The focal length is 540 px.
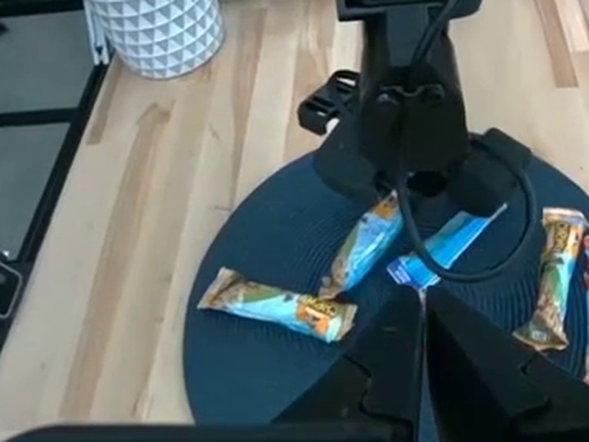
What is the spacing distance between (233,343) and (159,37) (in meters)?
0.347

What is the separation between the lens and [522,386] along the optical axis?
0.204 ft

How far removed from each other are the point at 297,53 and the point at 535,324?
16.16 inches

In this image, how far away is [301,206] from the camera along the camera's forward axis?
20.15 inches

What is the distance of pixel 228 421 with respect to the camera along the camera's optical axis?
420mm

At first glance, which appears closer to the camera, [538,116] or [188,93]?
[538,116]

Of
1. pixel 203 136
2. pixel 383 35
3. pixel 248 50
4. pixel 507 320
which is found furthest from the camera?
pixel 248 50

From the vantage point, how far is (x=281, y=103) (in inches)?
23.40

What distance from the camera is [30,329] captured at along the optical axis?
0.510 meters

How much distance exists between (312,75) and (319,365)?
332 millimetres

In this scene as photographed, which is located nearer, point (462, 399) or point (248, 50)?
point (462, 399)

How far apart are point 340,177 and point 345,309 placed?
0.121 m

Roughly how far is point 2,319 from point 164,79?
0.306 metres

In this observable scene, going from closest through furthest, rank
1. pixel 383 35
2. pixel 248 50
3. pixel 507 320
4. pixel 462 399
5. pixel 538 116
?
pixel 462 399 < pixel 383 35 < pixel 507 320 < pixel 538 116 < pixel 248 50

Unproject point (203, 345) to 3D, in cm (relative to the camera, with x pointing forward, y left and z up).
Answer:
(45.9, 7.3, -10.2)

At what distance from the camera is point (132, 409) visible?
0.448m

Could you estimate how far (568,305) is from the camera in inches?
15.54

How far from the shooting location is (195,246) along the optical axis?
0.518m

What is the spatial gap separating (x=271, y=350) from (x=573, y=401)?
0.397m

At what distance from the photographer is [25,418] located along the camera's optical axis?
1.528 ft

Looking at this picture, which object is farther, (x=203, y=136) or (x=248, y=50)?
(x=248, y=50)

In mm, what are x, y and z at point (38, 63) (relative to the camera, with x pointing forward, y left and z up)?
(2168, 940, 589)

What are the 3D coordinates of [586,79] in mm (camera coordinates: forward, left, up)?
(519, -303, 148)
